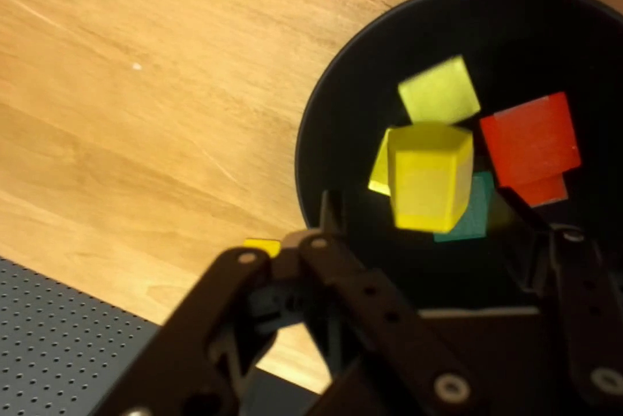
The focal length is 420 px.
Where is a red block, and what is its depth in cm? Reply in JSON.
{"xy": [530, 142], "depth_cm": 21.4}
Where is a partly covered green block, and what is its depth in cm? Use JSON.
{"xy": [473, 217], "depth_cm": 24.5}
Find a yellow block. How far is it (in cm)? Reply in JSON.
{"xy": [439, 92], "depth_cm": 22.0}
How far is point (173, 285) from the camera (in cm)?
35.2
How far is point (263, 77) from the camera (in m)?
0.270
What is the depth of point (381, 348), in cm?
7.6
